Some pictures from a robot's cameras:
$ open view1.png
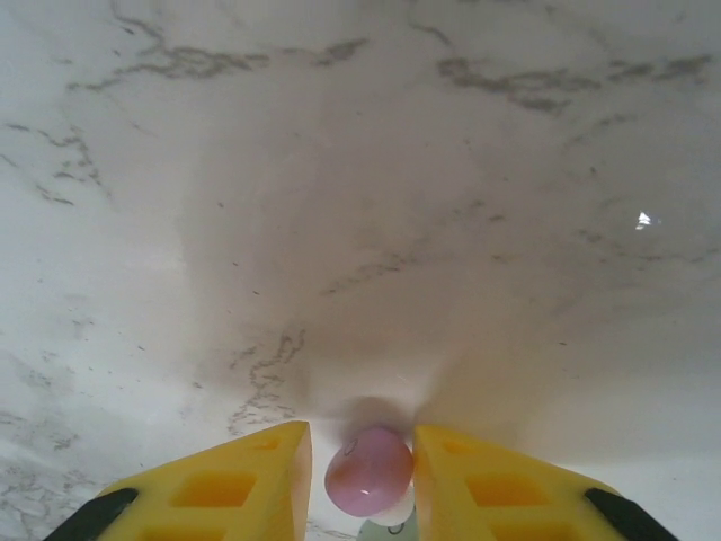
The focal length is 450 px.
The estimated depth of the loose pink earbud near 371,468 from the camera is 8.7 centimetres.
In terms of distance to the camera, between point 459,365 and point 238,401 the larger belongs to point 238,401.
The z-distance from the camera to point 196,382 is 10.2 centimetres.
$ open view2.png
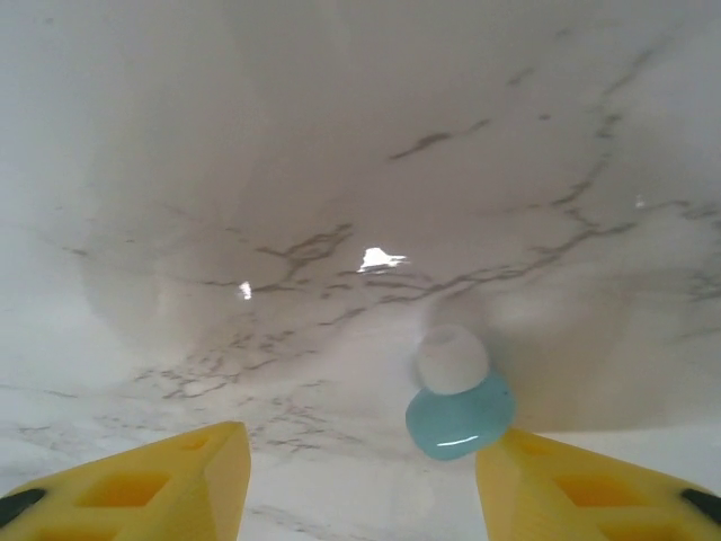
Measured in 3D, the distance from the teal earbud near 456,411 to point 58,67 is 8.8 centimetres.
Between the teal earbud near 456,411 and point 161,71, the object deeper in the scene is the teal earbud near 456,411.
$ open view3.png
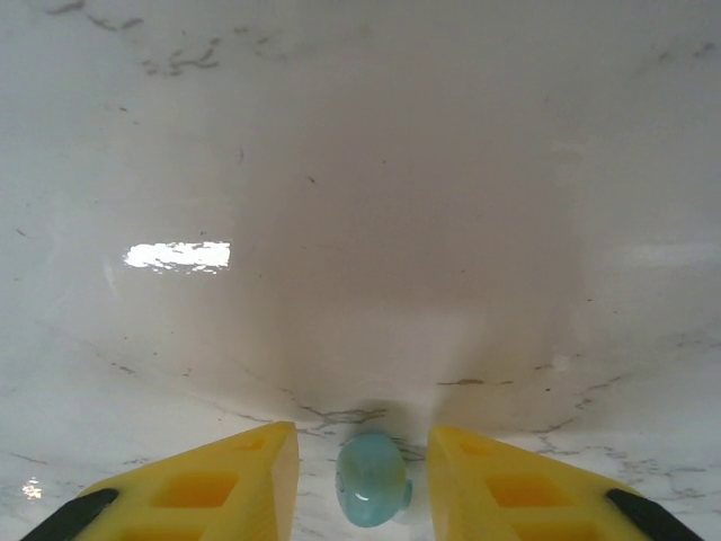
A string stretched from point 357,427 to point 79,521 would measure 5.4 centimetres.
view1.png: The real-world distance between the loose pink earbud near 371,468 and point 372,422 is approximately 1.1 centimetres.
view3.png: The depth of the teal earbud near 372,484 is 8.9 centimetres.
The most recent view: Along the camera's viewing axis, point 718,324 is 7.2 centimetres out.
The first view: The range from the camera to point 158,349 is 9.9 centimetres.
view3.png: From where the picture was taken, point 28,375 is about 9.8 centimetres away.
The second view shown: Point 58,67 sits 6.6 centimetres from the camera.
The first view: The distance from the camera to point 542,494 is 6.5 centimetres.
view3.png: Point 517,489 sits 7.1 centimetres from the camera.
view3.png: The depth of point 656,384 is 8.1 centimetres.
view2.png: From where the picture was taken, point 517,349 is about 8.1 centimetres away.
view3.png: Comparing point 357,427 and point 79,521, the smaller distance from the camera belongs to point 79,521.
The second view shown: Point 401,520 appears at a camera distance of 12.5 centimetres.
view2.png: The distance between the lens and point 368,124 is 6.3 centimetres.
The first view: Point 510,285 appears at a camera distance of 7.0 centimetres.
